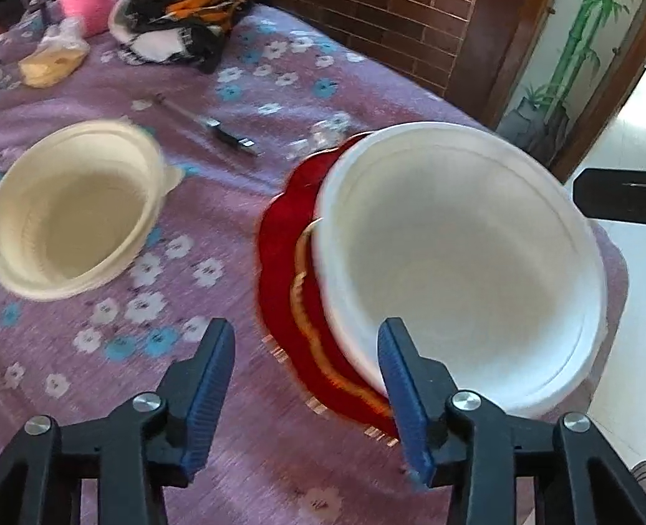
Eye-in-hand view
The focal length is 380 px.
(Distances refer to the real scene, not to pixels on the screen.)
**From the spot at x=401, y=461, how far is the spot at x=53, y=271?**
That's roughly 27.1 centimeters.

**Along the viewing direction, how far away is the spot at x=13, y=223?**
Approximately 21.6 centimeters.

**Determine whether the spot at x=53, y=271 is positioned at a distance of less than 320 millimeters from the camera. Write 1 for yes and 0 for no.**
1

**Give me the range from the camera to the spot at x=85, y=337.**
Maybe 21.8 centimeters.

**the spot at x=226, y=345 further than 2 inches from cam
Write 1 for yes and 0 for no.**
1

